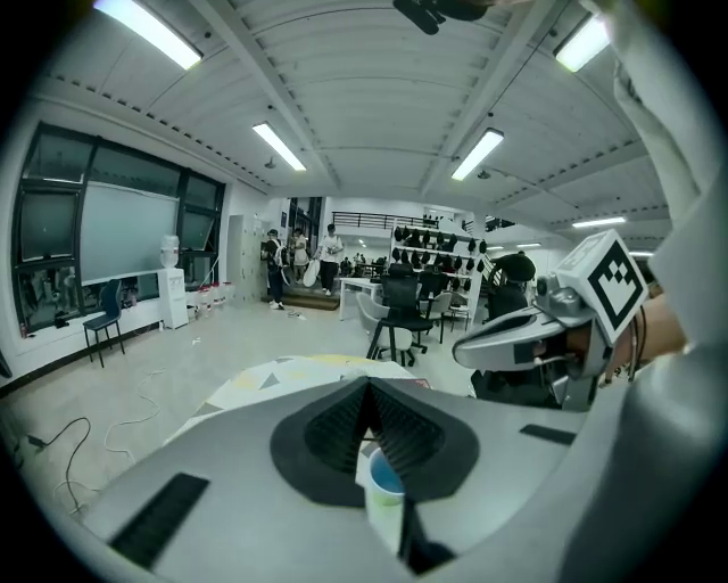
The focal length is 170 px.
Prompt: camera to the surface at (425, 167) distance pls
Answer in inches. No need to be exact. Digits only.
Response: 101

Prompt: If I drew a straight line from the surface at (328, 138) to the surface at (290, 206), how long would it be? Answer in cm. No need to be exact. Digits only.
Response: 318

